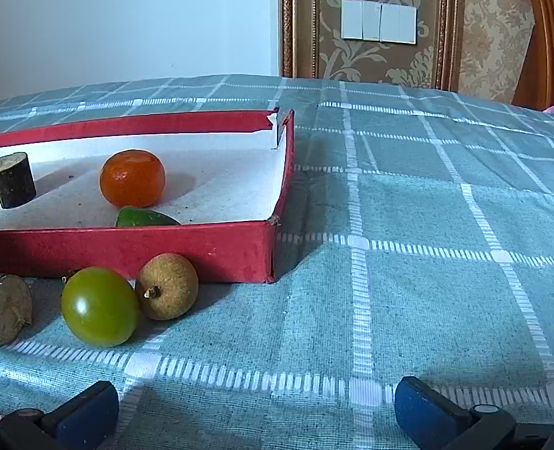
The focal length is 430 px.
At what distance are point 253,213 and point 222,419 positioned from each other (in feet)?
0.490

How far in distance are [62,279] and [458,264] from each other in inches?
8.63

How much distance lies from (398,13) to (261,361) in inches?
35.14

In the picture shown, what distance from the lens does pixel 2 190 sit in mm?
273

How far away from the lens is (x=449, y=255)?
0.236 m

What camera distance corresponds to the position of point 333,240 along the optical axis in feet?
0.803

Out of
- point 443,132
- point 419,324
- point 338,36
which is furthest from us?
point 338,36

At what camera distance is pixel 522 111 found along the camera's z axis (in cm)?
61.3

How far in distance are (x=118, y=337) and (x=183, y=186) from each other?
0.160 metres

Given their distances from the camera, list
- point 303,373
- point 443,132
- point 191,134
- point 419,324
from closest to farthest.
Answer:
point 303,373
point 419,324
point 191,134
point 443,132

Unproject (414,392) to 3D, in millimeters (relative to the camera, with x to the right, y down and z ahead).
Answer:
(42, 49, 118)

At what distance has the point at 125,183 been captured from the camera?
25.9cm

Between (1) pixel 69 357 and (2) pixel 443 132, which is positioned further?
(2) pixel 443 132

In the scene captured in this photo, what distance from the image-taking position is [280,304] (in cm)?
19.7

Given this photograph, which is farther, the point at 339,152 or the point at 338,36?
the point at 338,36

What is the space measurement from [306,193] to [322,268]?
9.0 centimetres

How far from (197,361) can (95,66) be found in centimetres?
91.3

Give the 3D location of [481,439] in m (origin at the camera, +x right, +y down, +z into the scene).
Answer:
(0.042, 0.041, 0.071)

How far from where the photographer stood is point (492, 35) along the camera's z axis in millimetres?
931

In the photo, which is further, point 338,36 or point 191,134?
point 338,36

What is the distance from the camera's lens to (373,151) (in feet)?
1.238

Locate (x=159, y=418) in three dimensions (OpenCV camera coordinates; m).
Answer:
(-0.042, 0.069, 0.139)

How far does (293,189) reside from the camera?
30.4 centimetres
